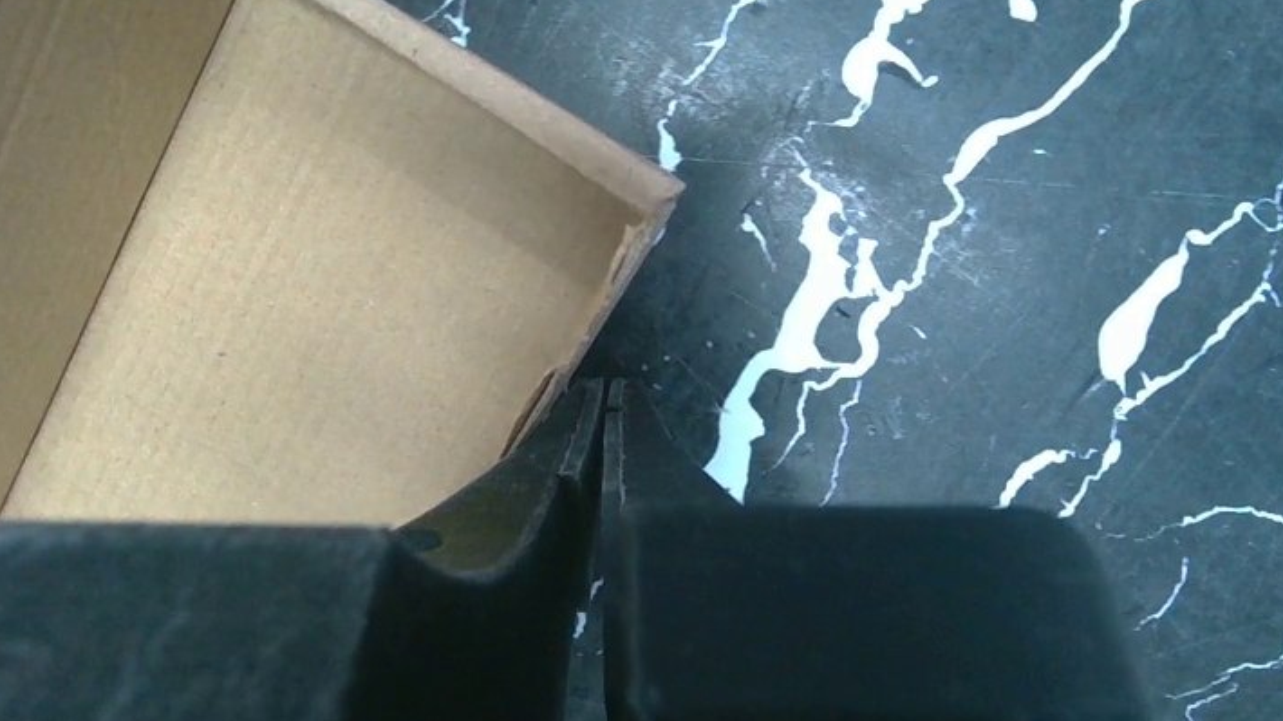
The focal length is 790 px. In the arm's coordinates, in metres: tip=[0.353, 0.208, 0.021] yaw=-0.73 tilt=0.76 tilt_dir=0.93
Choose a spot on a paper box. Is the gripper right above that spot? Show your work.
Paper box: pixel (261, 243)
Going straight down, the gripper lands at: (604, 391)
Error right in the picture ≈ -0.066 m
Error up in the picture ≈ 0.029 m
Picture right, in the arm's axes = (cos(yaw), sin(yaw)) = (cos(-0.73), sin(-0.73)) = (0.745, -0.667)
Picture up, in the arm's axes = (-sin(yaw), cos(yaw)) = (0.667, 0.745)
Move = error right * picture right + error up * picture up = -0.066 * (0.745, -0.667) + 0.029 * (0.667, 0.745) = (-0.030, 0.066) m
Target = tip + move = (0.353, 0.208) + (-0.030, 0.066) = (0.323, 0.274) m
Distance to move = sqrt((-0.030)^2 + 0.066^2) = 0.072 m
Lined up (within 0.02 m)? 0.072 >= 0.02, so no
